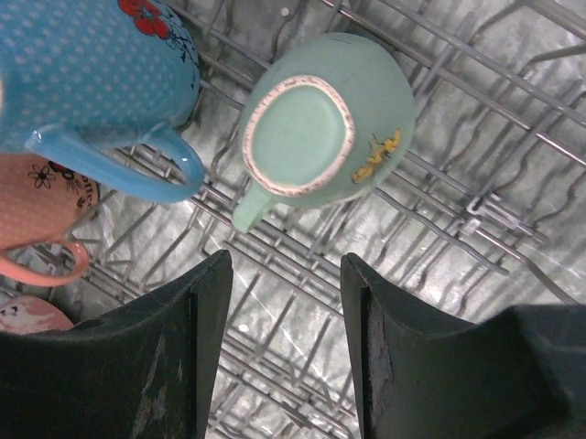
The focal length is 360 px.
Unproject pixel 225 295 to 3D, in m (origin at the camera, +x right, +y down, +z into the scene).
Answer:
(-0.028, 0.029, 0.134)

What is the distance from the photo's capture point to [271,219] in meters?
0.240

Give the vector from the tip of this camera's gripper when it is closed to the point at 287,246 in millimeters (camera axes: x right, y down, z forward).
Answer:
(-5, 3, 95)

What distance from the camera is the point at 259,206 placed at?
0.172m

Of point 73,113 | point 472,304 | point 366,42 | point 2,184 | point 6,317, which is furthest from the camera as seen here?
point 6,317

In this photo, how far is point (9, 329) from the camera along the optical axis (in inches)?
10.43

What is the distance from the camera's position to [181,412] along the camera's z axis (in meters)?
0.084

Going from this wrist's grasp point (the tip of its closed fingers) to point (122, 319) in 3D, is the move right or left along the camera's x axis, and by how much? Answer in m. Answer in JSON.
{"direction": "left", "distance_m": 0.036}

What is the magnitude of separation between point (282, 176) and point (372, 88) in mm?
51

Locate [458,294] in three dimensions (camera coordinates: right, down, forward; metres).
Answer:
(0.101, 0.049, 0.229)

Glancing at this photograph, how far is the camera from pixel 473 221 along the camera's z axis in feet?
0.651

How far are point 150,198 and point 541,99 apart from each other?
203 mm

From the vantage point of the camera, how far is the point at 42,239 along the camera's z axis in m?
0.226

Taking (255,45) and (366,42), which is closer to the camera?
(366,42)

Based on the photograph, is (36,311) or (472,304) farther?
(36,311)

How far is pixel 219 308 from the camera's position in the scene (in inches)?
4.81

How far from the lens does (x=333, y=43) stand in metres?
0.155

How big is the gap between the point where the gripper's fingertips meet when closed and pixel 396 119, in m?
0.076

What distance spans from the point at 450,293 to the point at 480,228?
50 millimetres

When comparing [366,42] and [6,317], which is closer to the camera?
[366,42]

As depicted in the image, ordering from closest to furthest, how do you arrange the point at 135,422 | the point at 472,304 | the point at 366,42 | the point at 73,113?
the point at 135,422
the point at 73,113
the point at 366,42
the point at 472,304

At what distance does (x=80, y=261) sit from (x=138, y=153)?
0.087m

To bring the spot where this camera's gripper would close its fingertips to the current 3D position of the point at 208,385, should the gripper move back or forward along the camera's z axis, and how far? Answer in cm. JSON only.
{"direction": "back", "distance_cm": 4.1}

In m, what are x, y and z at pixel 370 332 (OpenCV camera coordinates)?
(0.017, 0.027, 0.084)

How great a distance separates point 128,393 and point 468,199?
192 mm

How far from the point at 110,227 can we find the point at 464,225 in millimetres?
246

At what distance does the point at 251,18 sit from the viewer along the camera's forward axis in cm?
20.0
